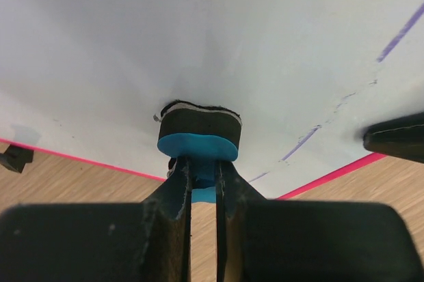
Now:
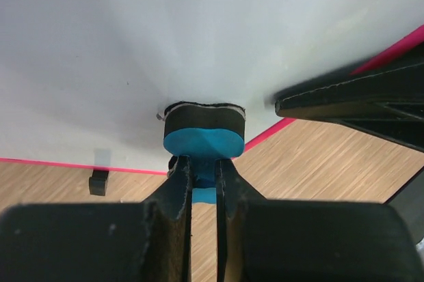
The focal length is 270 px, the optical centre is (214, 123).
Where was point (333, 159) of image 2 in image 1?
[418, 207]
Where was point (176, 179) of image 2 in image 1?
on the gripper
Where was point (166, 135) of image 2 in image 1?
moved
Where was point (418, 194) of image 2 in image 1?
out of view
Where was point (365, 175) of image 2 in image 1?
out of view
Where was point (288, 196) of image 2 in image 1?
hidden
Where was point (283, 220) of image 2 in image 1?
on the gripper
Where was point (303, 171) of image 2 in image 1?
hidden
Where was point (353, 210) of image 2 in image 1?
on the gripper
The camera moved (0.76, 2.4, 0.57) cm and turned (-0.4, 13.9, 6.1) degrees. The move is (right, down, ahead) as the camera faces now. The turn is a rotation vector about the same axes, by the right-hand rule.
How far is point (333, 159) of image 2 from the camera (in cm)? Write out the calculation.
Match in image 1: (418, 207)
Lens distortion: small
Without the rotation = (418, 207) rotated by (0.4, -13.9, -6.1) degrees = (336, 178)
Parallax in y = 178 − 159 = 19 px
Pixels from centre = 178 − 123 = 55 px
Depth = (focal length × move down − pixels from centre × move ahead) / parallax = (270 × 2.4 − 55 × 0.57) / 19 = (648 − 31.35) / 19 = 616.65 / 19 = 32.5 cm
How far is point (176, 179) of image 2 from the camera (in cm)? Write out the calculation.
Match in image 1: it moves with the camera, so can't triangulate
Estimated depth ≈ 10.0 cm
